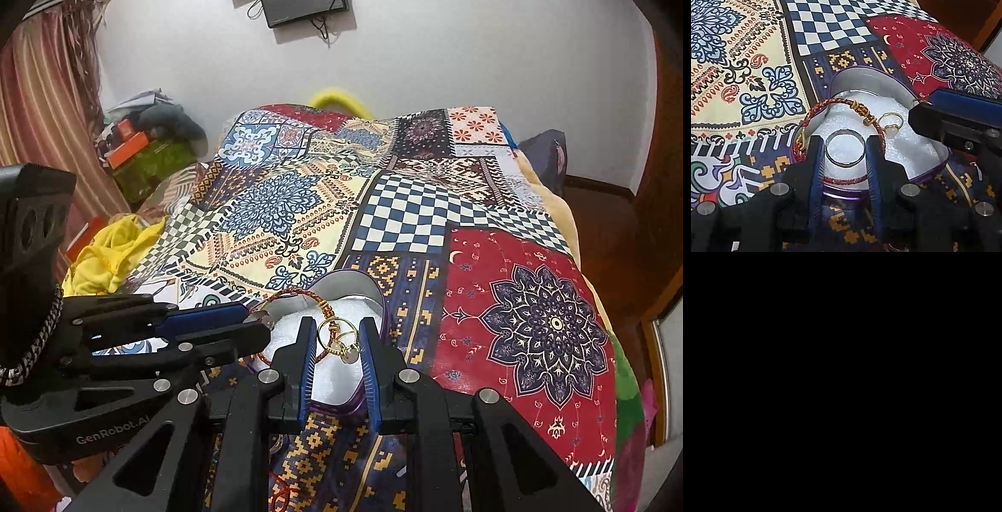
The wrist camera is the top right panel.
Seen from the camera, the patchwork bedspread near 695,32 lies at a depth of 181 millimetres.
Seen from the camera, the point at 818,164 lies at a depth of 102 millimetres.
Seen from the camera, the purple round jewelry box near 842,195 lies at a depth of 137 millimetres.
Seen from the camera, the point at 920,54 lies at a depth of 243 millimetres.
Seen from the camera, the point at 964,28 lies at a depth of 1471 millimetres.
